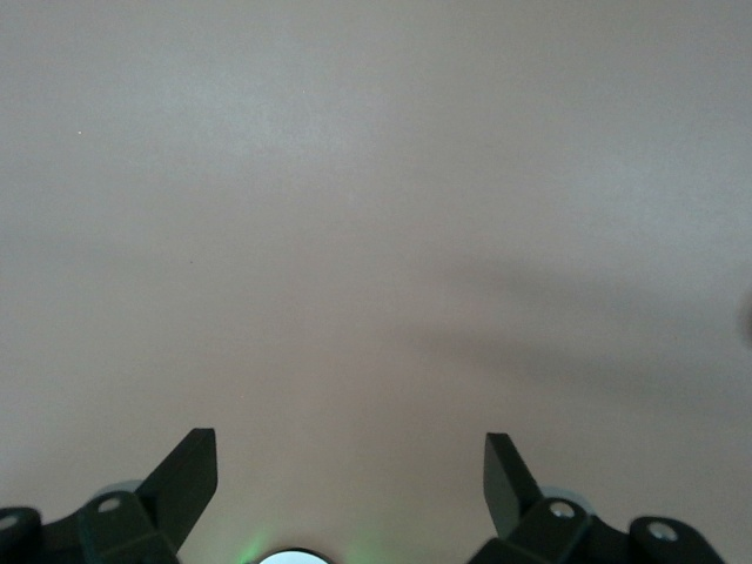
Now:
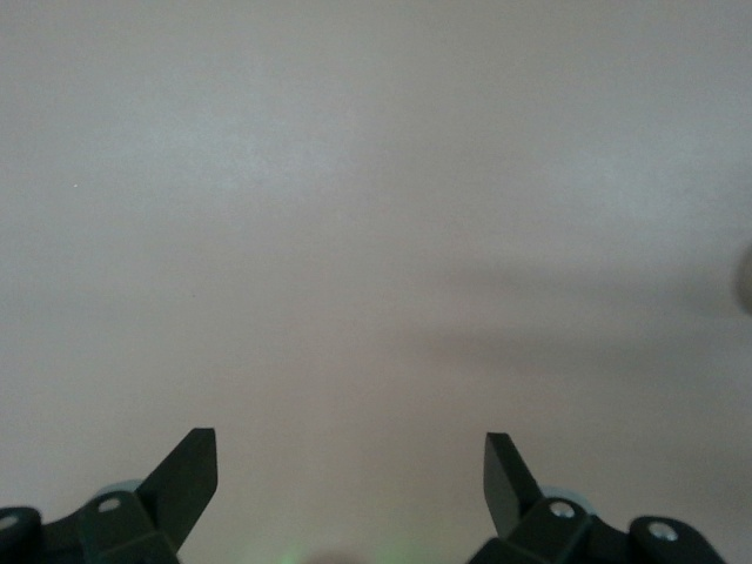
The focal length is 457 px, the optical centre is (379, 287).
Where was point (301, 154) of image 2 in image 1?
[319, 127]
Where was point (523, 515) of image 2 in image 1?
on the gripper
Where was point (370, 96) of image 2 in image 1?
[398, 74]
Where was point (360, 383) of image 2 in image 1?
[353, 371]
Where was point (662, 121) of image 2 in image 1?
[702, 136]
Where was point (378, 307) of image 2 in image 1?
[381, 295]
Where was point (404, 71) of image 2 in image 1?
[438, 50]
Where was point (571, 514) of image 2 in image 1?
on the gripper
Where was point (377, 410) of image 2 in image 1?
[367, 400]
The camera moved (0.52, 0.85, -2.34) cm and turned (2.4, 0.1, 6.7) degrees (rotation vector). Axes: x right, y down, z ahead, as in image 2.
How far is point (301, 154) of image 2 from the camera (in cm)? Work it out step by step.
In image 1: (319, 127)
Lens distortion: small
With the camera's turn undone = (319, 127) rotated by (-2.4, -0.1, -6.7) degrees = (302, 156)
Shift in y = 156 − 154 = 2 px, too small to triangulate
Depth by eye ≈ 57.9 cm
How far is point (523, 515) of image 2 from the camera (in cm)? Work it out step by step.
In image 1: it moves with the camera, so can't triangulate
Depth by eye ≈ 11.2 cm
